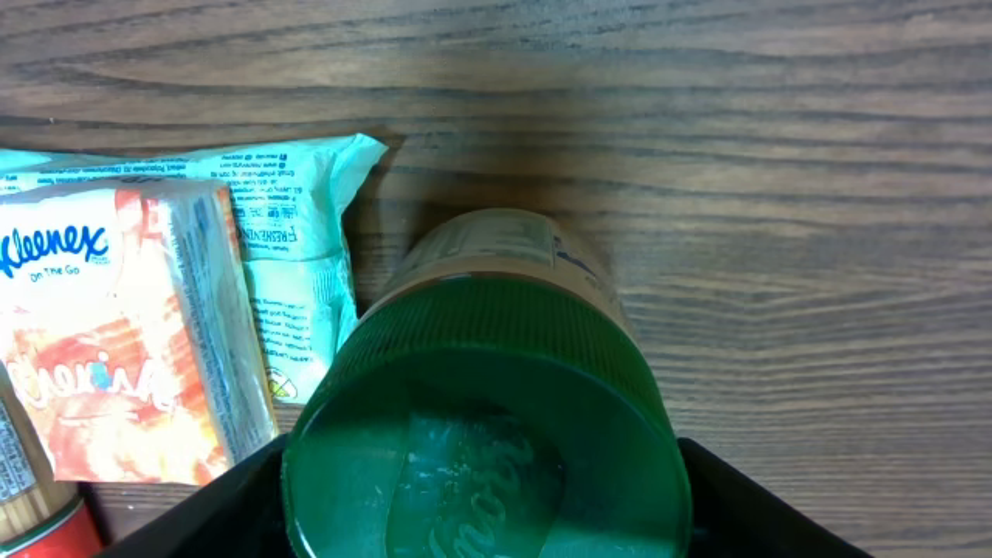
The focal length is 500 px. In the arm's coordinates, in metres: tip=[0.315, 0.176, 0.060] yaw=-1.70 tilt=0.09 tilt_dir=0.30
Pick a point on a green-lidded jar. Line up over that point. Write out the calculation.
Green-lidded jar: pixel (484, 447)
Going straight down, the gripper lands at: (490, 461)
Gap right in the picture ≈ -0.001 m
Gap up in the picture ≈ 0.016 m
Picture right, in the arm's axes = (cos(yaw), sin(yaw)) = (cos(-1.70), sin(-1.70)) = (-0.129, -0.992)
Picture up, in the arm's axes = (-sin(yaw), cos(yaw)) = (0.992, -0.129)
Move = gap right × picture right + gap up × picture up = -0.001 × (-0.129, -0.992) + 0.016 × (0.992, -0.129) = (0.016, -0.001) m
Target = tip + move = (0.315, 0.176) + (0.016, -0.001) = (0.331, 0.175) m
Distance to move = √(0.016² + (-0.001)²) = 0.016 m
Lined up before moving (within 0.02 m)? 0.016 < 0.02, so yes
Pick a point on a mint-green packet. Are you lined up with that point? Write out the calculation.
Mint-green packet: pixel (295, 180)
Going straight down, the gripper lands at: (490, 461)
Gap right in the picture ≈ -0.050 m
Gap up in the picture ≈ 0.045 m
Picture right, in the arm's axes = (cos(yaw), sin(yaw)) = (cos(-1.70), sin(-1.70)) = (-0.129, -0.992)
Picture up, in the arm's axes = (-sin(yaw), cos(yaw)) = (0.992, -0.129)
Move = gap right × picture right + gap up × picture up = -0.050 × (-0.129, -0.992) + 0.045 × (0.992, -0.129) = (0.051, 0.044) m
Target = tip + move = (0.315, 0.176) + (0.051, 0.044) = (0.366, 0.220) m
Distance to move = √(0.051² + 0.044²) = 0.067 m
Lined up (within 0.02 m)? 0.067 ≥ 0.02, so no
